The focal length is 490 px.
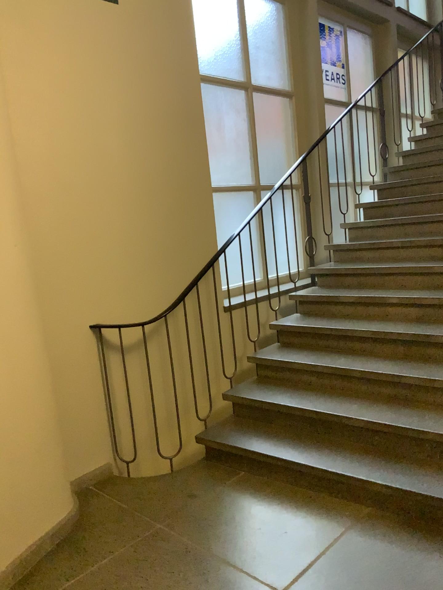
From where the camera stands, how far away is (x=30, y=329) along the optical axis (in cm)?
227

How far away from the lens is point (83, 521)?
243cm

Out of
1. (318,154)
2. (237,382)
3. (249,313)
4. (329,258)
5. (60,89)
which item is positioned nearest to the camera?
(60,89)

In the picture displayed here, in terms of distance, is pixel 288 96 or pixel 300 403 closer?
pixel 300 403

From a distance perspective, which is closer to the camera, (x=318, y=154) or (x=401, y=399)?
(x=401, y=399)

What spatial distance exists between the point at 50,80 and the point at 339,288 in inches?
98.3

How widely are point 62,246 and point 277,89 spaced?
276cm

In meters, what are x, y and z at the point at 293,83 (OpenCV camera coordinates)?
(0.68, -1.93, 4.61)

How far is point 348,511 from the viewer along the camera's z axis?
2.30 metres

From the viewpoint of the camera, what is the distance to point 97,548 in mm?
2207

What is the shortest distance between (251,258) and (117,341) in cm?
147

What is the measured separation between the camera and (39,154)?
8.55ft

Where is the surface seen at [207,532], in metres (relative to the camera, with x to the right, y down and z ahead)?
(-0.06, 1.12, 2.25)

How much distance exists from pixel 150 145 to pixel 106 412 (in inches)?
66.8

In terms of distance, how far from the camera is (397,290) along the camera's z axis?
11.7 ft

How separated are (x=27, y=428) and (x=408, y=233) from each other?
3144 millimetres

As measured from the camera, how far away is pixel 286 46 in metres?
4.52

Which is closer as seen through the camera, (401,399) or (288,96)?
(401,399)

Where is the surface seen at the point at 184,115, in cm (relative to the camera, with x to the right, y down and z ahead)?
(-25, -120, 339)

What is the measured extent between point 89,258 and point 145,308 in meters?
0.51

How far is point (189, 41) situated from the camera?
3.40m

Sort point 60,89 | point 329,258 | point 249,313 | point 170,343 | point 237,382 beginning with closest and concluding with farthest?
point 60,89
point 170,343
point 237,382
point 249,313
point 329,258

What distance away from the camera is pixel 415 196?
4191 millimetres
